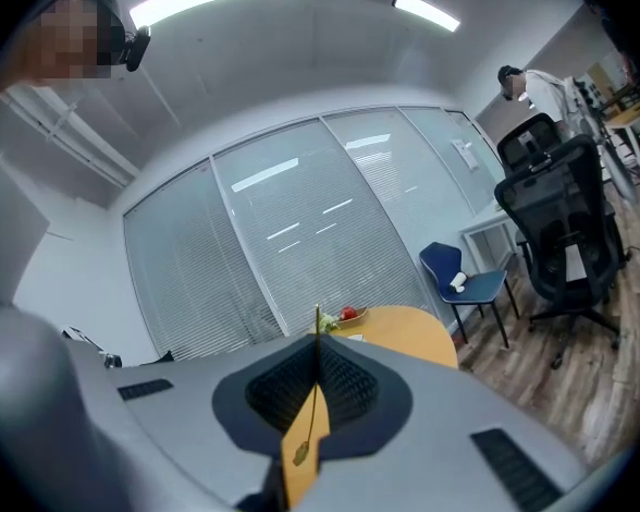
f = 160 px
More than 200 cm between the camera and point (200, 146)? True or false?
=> False.
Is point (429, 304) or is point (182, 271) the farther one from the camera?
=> Point (429, 304) lies farther out.
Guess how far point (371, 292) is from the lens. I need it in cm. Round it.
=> It's roughly 115 cm from the lens.
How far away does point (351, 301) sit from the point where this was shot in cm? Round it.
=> Somewhere near 113 cm.
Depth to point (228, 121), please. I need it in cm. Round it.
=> Looks like 124 cm.
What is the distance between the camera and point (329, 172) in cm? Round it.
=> It's 126 cm away.
